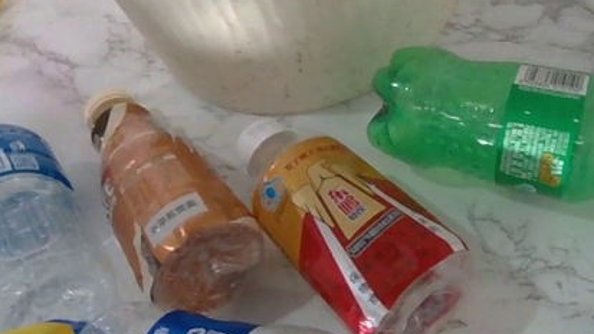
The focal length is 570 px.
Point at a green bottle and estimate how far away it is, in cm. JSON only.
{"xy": [545, 130], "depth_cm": 24.4}
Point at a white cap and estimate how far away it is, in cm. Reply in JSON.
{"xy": [261, 130], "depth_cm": 29.2}
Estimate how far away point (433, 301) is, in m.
0.235
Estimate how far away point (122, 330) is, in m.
0.230
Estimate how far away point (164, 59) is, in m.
0.349
